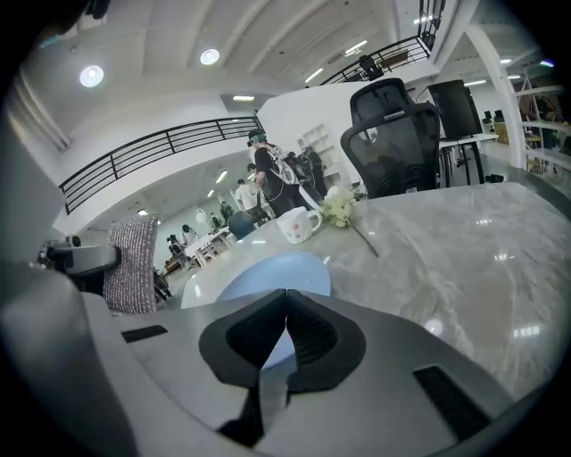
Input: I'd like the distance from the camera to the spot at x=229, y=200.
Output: 4.56 m
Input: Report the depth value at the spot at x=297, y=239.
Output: 0.41 m
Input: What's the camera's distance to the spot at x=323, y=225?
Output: 0.45 m
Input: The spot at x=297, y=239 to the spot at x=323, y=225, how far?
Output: 0.11 m
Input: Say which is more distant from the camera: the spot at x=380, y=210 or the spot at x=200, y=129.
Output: the spot at x=200, y=129
